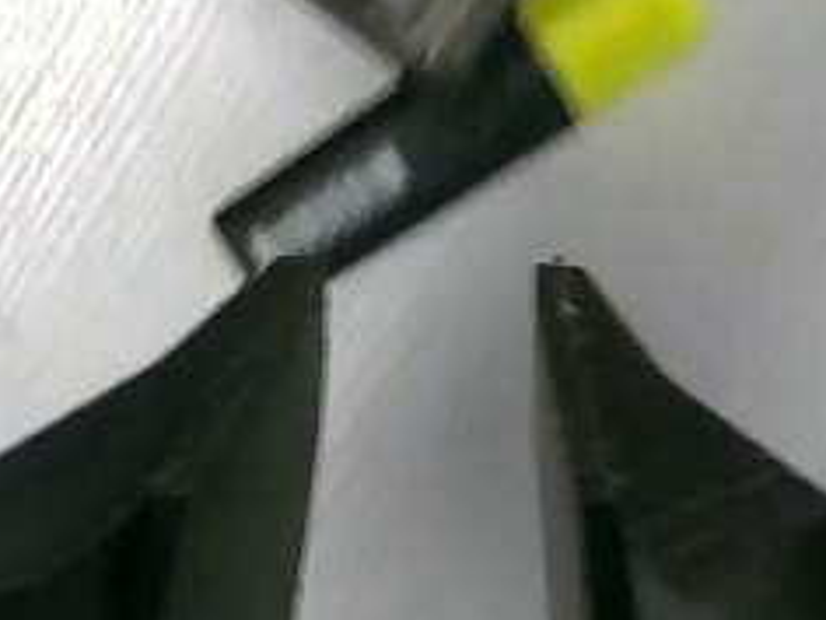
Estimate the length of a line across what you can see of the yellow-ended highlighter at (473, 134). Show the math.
Real size ≈ 2.3 cm
Opposite edges: (432, 77), (500, 170)
Size in pixels = sqrt((500 - 432)^2 + (170 - 77)^2) = 115 px
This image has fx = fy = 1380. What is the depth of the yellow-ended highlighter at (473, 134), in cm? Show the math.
Distance = focal length * real size / size in pixels = 1380 * 2.3 / 115 = 27.6 cm
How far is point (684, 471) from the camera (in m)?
0.087
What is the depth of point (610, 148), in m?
0.286
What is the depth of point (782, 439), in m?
0.293
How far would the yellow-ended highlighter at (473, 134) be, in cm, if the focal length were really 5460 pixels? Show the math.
Distance = focal length * real size / size in pixels = 5460 * 2.3 / 115 = 109.2 cm
